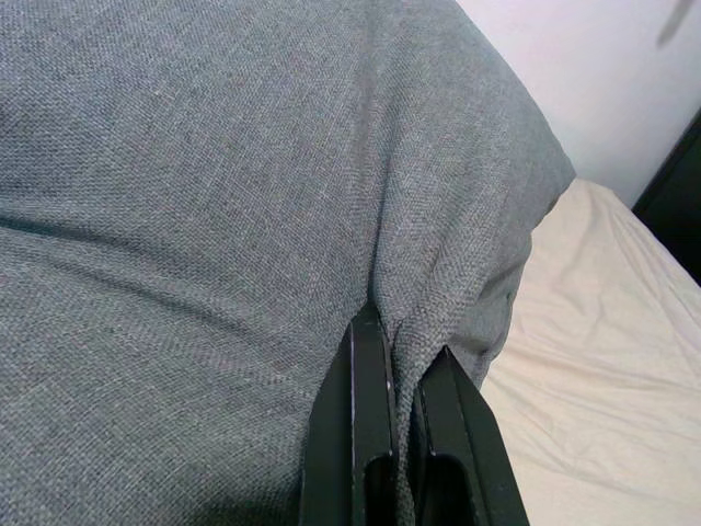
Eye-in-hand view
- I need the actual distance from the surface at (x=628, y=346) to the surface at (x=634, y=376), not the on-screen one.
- 53 millimetres
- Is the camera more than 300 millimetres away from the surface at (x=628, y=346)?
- Yes
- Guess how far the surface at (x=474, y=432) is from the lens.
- 71 millimetres
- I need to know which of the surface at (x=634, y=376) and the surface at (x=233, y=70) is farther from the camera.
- The surface at (x=634, y=376)
